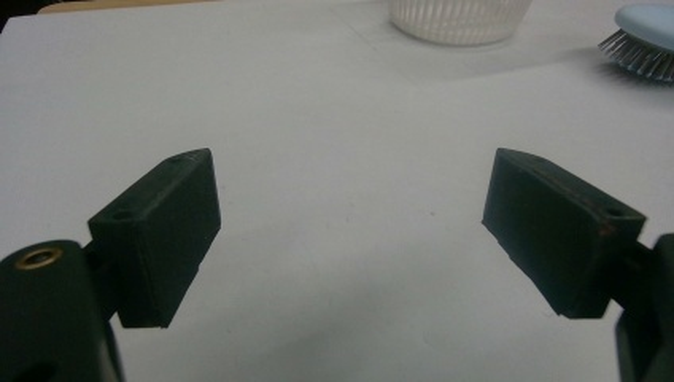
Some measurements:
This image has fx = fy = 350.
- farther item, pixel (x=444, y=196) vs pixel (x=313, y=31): pixel (x=313, y=31)
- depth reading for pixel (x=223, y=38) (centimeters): 29.2
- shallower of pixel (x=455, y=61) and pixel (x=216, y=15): pixel (x=455, y=61)
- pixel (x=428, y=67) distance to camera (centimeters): 27.5
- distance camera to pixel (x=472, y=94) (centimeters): 25.0
